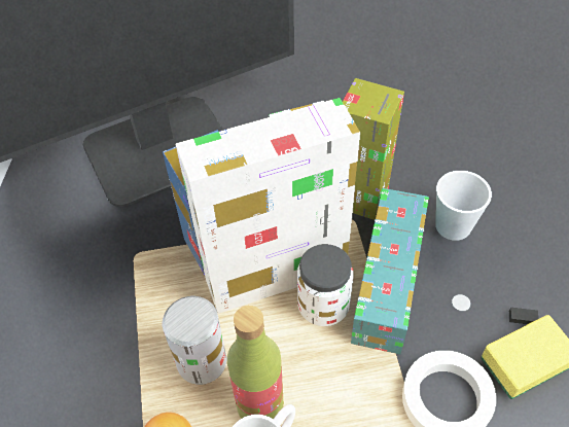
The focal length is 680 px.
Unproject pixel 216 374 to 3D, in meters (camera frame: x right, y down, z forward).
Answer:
(-0.087, 0.205, 0.864)

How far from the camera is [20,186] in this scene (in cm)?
107.9

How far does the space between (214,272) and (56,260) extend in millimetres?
286

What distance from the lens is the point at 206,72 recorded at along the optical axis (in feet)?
3.403

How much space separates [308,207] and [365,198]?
0.200 m

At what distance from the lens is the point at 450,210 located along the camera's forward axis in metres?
0.936

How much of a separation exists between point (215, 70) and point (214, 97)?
5.89 inches

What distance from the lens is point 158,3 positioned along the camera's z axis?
908 mm

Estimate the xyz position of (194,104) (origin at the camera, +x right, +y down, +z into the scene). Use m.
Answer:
(-0.154, -0.188, 1.167)

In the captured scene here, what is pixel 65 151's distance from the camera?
1.122m

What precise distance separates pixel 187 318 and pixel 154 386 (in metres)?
0.139

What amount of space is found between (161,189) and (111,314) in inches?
8.61

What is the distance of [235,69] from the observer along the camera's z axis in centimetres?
106.1

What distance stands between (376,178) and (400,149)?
18.1 centimetres

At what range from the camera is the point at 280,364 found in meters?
0.746

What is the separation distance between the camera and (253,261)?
864mm

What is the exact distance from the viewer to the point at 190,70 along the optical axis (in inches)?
40.14

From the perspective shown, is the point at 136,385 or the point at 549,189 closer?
the point at 136,385

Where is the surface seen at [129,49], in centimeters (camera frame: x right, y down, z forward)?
(-21.6, -22.7, 93.9)
